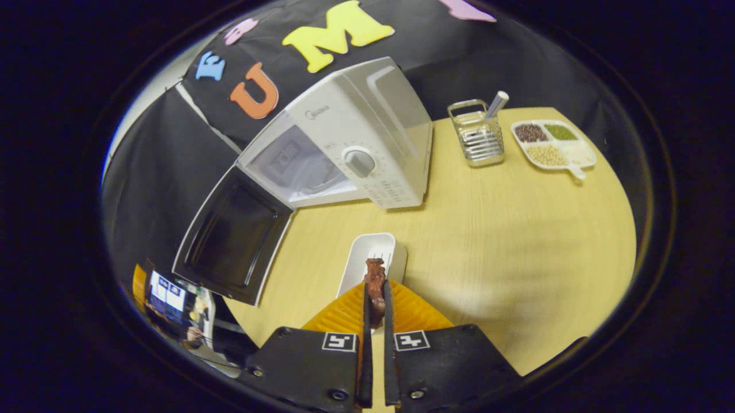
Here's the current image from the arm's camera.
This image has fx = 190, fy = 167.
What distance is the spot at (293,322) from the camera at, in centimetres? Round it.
27 centimetres
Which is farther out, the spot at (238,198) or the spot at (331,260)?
the spot at (238,198)
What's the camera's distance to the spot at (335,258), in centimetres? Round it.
33 centimetres
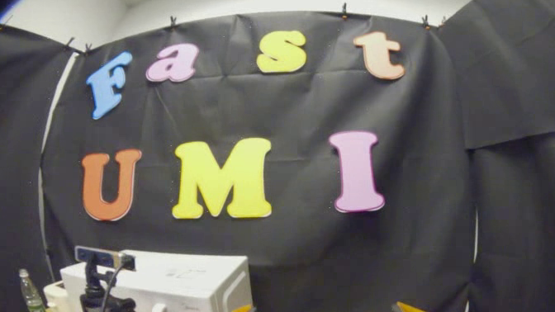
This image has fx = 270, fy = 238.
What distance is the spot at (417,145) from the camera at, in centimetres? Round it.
86 centimetres
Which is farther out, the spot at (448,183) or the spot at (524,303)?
the spot at (448,183)
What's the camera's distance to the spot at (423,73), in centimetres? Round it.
92 centimetres
